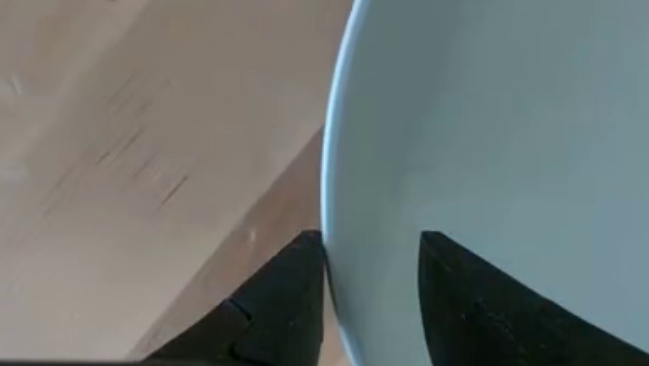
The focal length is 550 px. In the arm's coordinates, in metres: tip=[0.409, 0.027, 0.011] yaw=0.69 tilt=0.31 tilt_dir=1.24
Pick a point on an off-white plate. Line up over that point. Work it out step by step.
Off-white plate: pixel (597, 107)
Spot straight below the gripper: (371, 248)
Offset right in the image ≈ 0.059 m
Offset up in the image ≈ 0.028 m
Image right, in the arm's axes = (cos(yaw), sin(yaw)) = (cos(0.69), sin(0.69)) = (0.771, 0.637)
Image up, in the arm's axes = (-sin(yaw), cos(yaw)) = (-0.637, 0.771)
Move = offset right * image right + offset up * image up = 0.059 * (0.771, 0.637) + 0.028 * (-0.637, 0.771) = (0.028, 0.059) m
Goal = tip + move = (0.409, 0.027) + (0.028, 0.059) = (0.437, 0.086) m
Distance to move = sqrt(0.028^2 + 0.059^2) = 0.065 m
Lined up already (within 0.02 m)? 0.065 >= 0.02, so no
